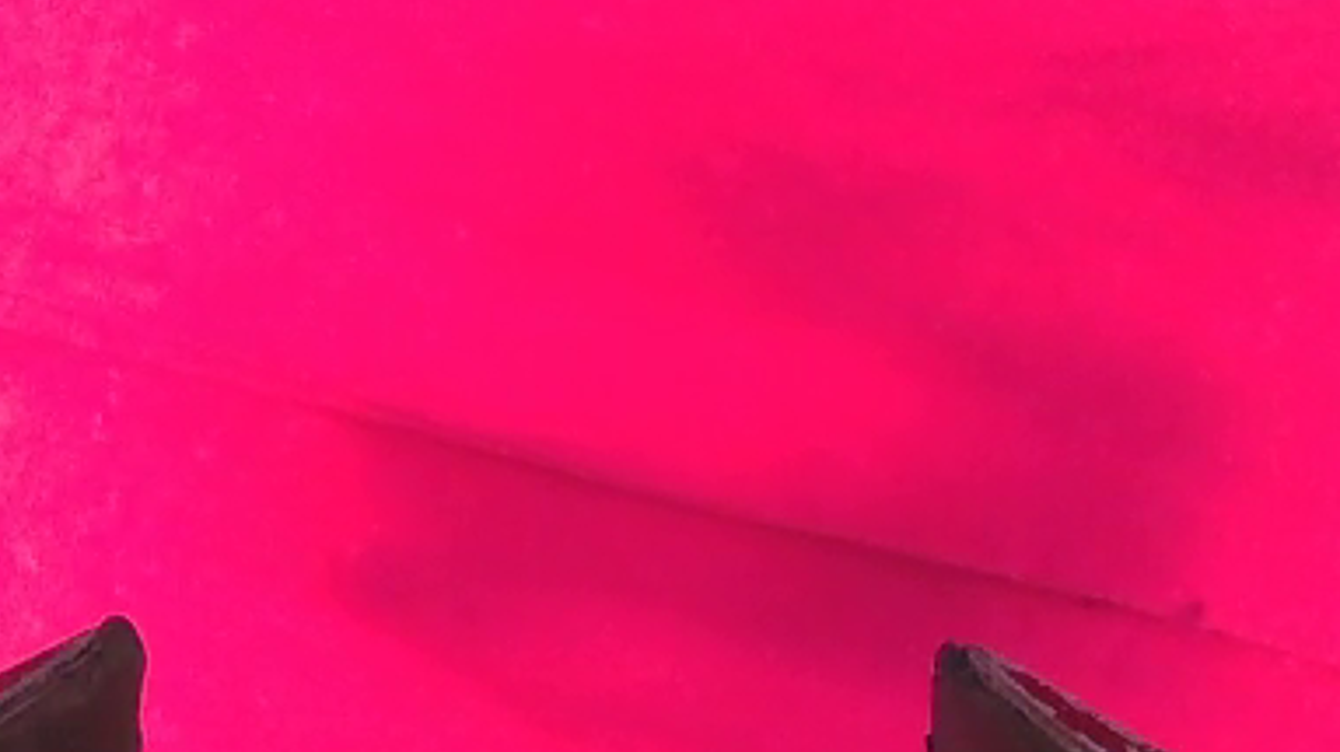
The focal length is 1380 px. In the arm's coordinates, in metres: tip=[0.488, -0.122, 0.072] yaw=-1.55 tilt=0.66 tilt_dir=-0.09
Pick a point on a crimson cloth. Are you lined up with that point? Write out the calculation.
Crimson cloth: at (565, 208)
Spot straight below the gripper: (517, 545)
Offset right in the picture ≈ 0.006 m
Offset up in the picture ≈ 0.049 m
Picture right, in the arm's axes = (cos(yaw), sin(yaw)) = (cos(-1.55), sin(-1.55)) = (0.021, -1.000)
Picture up, in the arm's axes = (-sin(yaw), cos(yaw)) = (1.000, 0.021)
Move = offset right * picture right + offset up * picture up = 0.006 * (0.021, -1.000) + 0.049 * (1.000, 0.021) = (0.049, -0.005) m
Target = tip + move = (0.488, -0.122) + (0.049, -0.005) = (0.537, -0.127) m
Distance to move = sqrt(0.049^2 + (-0.005)^2) = 0.049 m
Lined up (within 0.02 m)? 0.049 >= 0.02, so no
